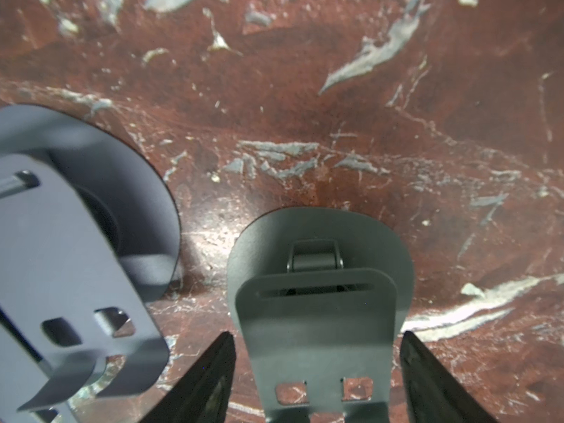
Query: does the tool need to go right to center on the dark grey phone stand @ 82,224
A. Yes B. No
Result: B
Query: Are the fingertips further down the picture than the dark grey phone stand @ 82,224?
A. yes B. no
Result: A
